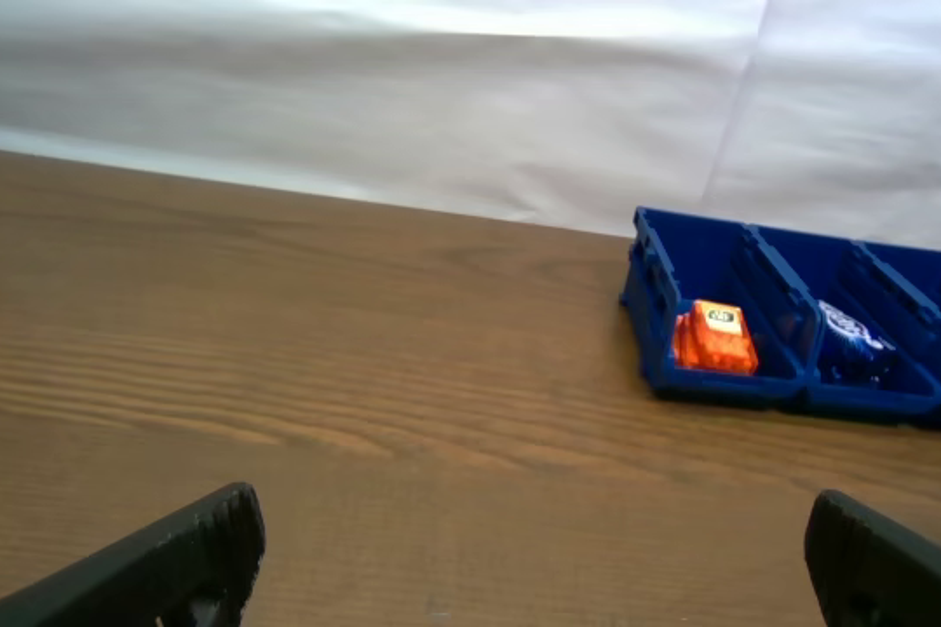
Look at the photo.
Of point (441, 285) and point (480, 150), point (480, 150) is higher.
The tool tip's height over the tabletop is 6.4 inches.
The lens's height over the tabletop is 9.6 inches.
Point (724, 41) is 8.2 inches above the tabletop.
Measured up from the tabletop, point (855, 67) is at 8.1 inches.
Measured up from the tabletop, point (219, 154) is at 1.1 inches.
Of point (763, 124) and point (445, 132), point (763, 124) is higher.
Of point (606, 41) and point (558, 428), point (606, 41) is higher.
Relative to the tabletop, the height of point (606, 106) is 5.3 inches.
